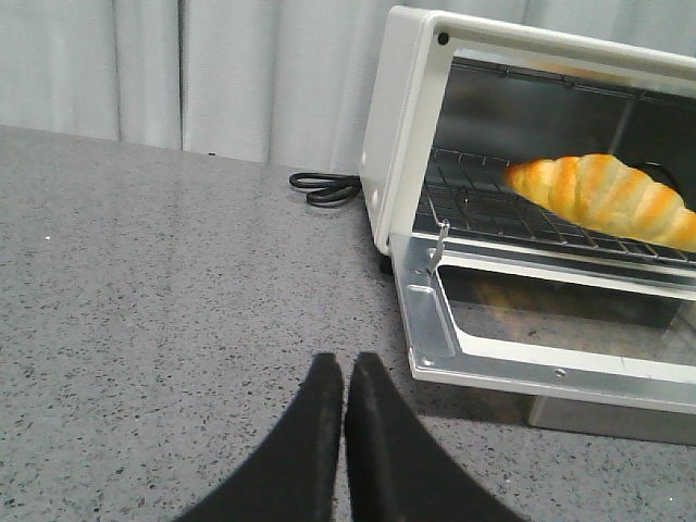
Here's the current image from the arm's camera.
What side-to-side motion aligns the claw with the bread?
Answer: Something like 18.4 cm right.
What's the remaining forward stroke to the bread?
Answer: Roughly 27.2 cm.
